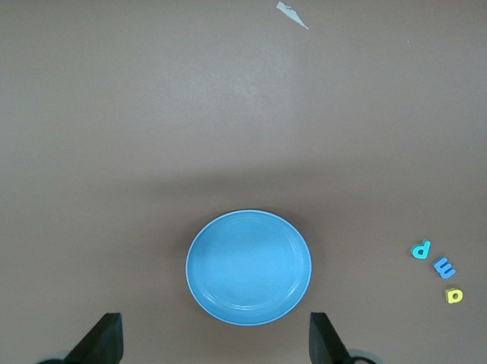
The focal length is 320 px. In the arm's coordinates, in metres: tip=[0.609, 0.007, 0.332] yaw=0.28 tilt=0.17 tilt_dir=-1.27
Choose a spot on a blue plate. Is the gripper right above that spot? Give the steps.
Blue plate: at (248, 267)
Going straight down, the gripper lands at: (228, 184)
Gap right in the picture ≈ 0.027 m
Gap up in the picture ≈ -0.138 m
Picture right, in the arm's axes = (cos(yaw), sin(yaw)) = (cos(0.28), sin(0.28)) = (0.961, 0.276)
Picture up, in the arm's axes = (-sin(yaw), cos(yaw)) = (-0.276, 0.961)
Move = gap right × picture right + gap up × picture up = 0.027 × (0.961, 0.276) + (-0.138) × (-0.276, 0.961) = (0.064, -0.125) m
Goal = tip + move = (0.609, 0.007) + (0.064, -0.125) = (0.673, -0.118) m
Distance to move = √(0.064² + (-0.125)²) = 0.140 m
Lined up (within 0.02 m)? 0.140 ≥ 0.02, so no
